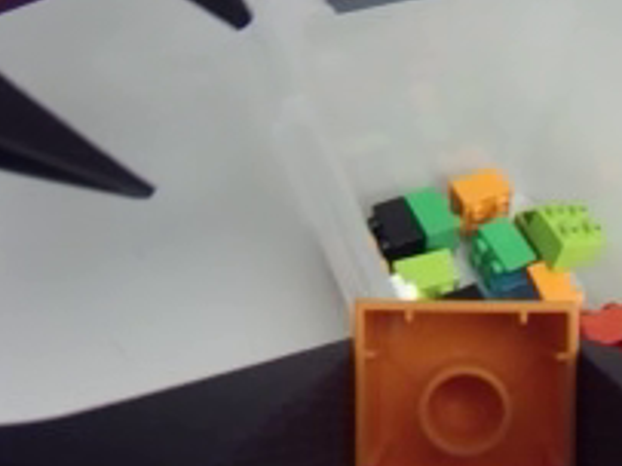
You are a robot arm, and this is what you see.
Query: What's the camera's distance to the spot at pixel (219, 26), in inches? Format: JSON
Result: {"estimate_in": 20.8}
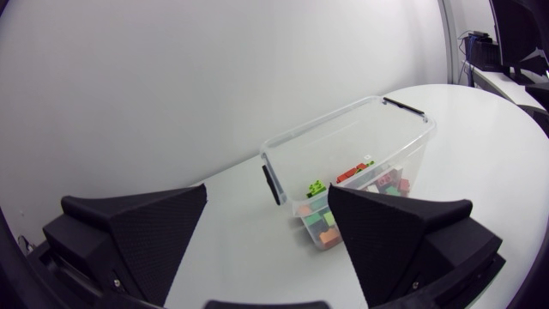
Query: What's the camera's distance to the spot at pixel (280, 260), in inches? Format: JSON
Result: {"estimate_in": 12.6}
